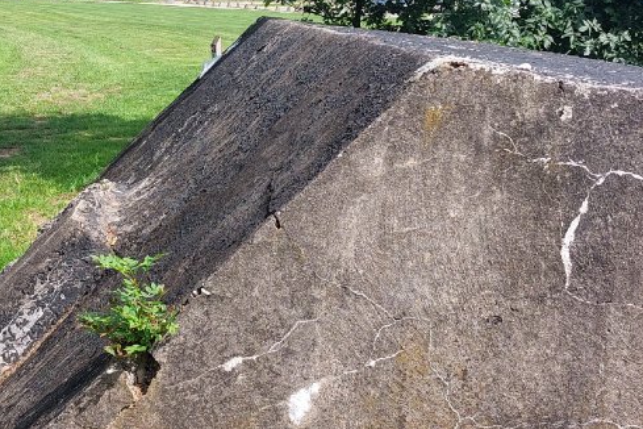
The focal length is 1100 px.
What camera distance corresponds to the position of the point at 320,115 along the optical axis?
379cm

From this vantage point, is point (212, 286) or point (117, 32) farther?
point (117, 32)

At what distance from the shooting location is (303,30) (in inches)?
223

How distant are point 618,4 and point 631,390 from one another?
4.83 metres

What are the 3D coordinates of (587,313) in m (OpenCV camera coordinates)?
(0.82, 0.30, 3.34)

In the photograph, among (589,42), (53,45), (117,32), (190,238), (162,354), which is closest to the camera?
(162,354)

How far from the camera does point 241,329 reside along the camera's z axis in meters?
3.26

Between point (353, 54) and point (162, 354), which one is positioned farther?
point (353, 54)

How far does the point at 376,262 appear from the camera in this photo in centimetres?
328

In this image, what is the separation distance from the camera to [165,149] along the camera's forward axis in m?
5.78

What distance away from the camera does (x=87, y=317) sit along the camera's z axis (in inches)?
126

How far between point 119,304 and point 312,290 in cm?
61

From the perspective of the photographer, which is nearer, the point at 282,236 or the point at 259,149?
the point at 282,236

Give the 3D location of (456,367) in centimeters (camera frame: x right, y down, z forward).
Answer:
(41, 47, 335)

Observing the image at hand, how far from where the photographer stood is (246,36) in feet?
23.3

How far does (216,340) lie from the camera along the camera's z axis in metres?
3.25

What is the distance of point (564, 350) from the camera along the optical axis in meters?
3.36

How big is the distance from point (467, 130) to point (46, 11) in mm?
41307

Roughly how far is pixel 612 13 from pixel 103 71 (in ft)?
45.8

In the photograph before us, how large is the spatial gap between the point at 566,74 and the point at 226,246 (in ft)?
3.91

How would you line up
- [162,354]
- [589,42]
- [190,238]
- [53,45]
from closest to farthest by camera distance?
[162,354] < [190,238] < [589,42] < [53,45]

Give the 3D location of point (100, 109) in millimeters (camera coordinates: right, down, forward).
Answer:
(-2970, -1411, 14953)

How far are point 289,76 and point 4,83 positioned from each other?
1393 cm
